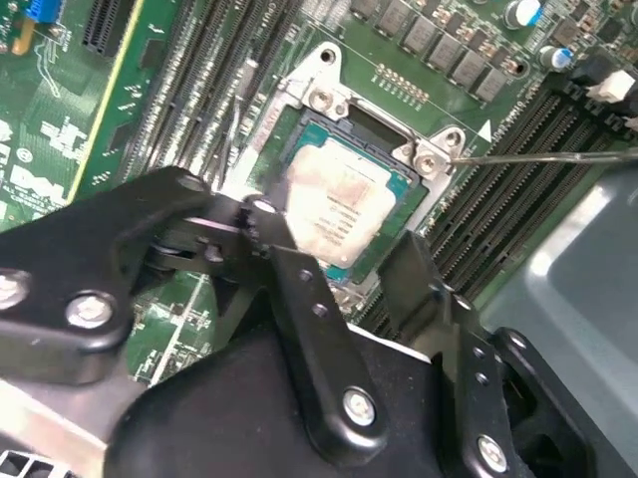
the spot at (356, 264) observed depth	0.172 meters.
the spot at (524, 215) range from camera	0.166 meters.
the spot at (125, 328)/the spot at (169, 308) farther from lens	The spot at (169, 308).
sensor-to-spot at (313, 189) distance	0.152 meters.
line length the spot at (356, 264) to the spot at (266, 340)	0.100 meters.
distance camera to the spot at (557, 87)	0.138 meters.
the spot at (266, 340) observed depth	0.076 meters.
